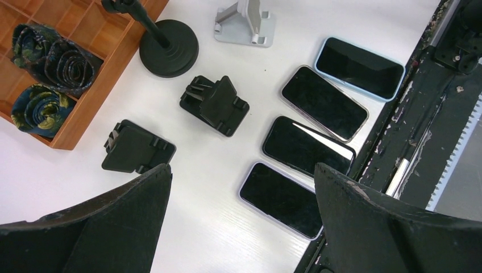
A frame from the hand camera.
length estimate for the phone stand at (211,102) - 10.7 centimeters
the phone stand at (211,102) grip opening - 7.2 centimeters
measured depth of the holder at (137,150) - 38.1 centimeters
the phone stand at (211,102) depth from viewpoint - 35.0 centimeters
